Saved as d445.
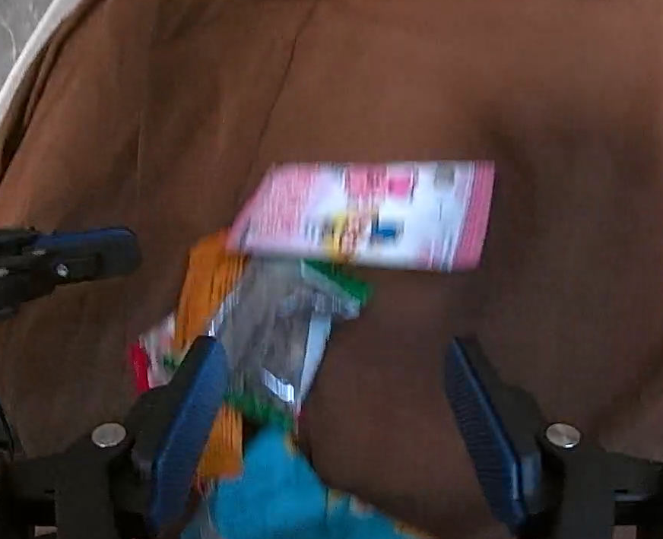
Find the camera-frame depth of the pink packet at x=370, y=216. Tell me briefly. The depth is 19.2 centimetres.
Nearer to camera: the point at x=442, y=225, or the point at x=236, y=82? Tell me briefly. The point at x=442, y=225 is closest.
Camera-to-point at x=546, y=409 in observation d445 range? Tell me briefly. Estimated at 15.1 centimetres.
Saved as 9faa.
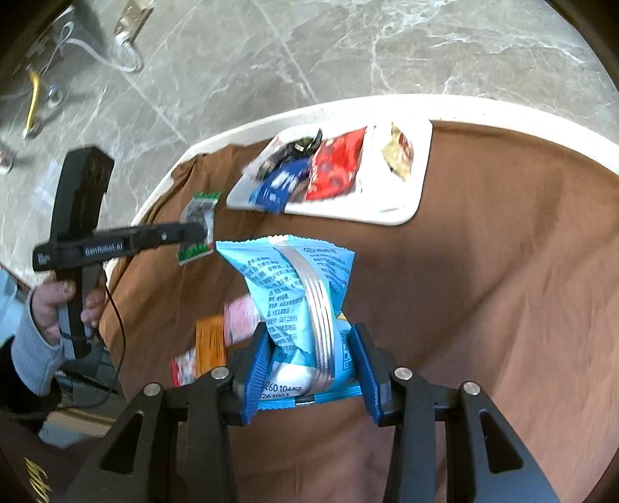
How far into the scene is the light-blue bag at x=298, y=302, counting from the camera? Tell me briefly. 9.7 centimetres.
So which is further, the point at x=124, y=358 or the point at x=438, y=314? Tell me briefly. The point at x=124, y=358 lies farther out.
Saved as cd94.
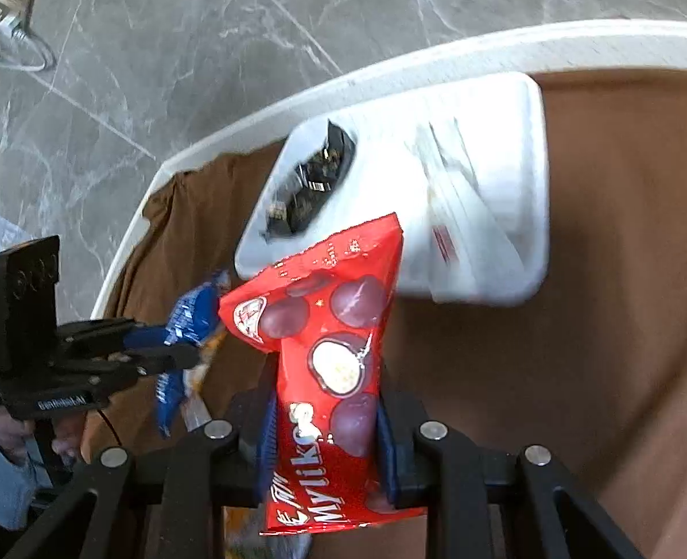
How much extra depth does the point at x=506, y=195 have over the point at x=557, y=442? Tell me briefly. Close to 8.3 centimetres.
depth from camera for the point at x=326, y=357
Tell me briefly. Depth: 9.3 centimetres.
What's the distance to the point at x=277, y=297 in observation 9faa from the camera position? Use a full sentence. The camera is 10.3 centimetres from the point at x=277, y=297 in observation 9faa.
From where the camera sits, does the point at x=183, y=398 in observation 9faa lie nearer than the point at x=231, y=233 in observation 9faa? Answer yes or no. Yes.
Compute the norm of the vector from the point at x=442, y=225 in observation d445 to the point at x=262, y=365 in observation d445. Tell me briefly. That's roughly 9.2 centimetres.
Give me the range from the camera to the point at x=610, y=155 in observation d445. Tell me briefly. That's 15.8 centimetres.
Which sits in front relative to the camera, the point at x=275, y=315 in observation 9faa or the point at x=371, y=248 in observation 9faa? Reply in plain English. The point at x=275, y=315 in observation 9faa, by the look of it.
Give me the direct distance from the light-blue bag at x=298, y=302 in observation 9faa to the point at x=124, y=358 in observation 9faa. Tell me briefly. Roughly 46.3 centimetres.
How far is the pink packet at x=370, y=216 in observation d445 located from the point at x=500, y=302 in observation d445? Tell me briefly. 6.4 centimetres
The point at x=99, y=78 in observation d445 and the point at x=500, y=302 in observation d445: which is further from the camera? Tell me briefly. The point at x=99, y=78 in observation d445 lies farther out.
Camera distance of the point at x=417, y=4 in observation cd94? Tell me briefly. Around 22.6 centimetres.
